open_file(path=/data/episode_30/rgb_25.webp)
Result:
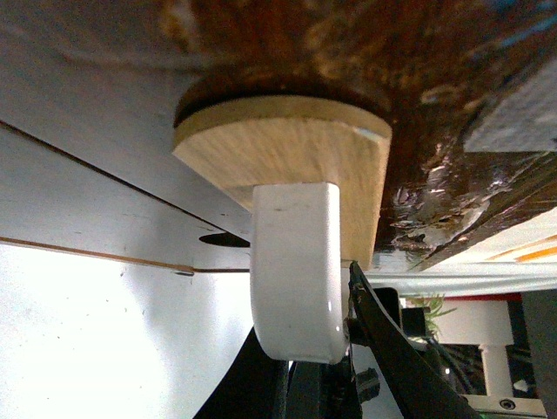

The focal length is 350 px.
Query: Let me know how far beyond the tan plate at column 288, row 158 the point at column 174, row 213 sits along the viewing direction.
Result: About 2.0 inches
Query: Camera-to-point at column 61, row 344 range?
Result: About 7.3 inches
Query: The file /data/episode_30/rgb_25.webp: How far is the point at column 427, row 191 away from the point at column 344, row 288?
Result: About 1.3 inches
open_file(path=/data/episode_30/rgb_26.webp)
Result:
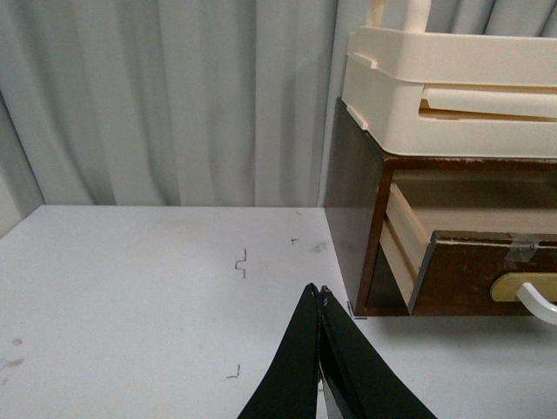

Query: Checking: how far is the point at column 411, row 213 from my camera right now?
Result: About 11.9 inches
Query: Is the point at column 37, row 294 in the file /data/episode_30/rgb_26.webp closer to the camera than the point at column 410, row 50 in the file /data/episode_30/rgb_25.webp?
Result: No
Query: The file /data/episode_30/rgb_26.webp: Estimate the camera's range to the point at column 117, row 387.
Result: About 14.1 inches
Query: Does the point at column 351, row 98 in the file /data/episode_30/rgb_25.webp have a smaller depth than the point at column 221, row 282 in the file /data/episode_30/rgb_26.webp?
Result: Yes
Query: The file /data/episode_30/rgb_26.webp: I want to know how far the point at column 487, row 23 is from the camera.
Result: About 20.9 inches
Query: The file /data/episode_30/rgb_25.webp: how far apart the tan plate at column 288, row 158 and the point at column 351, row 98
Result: About 0.5 inches
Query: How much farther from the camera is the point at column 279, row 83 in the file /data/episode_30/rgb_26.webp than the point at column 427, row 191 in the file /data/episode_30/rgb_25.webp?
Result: 18.8 inches
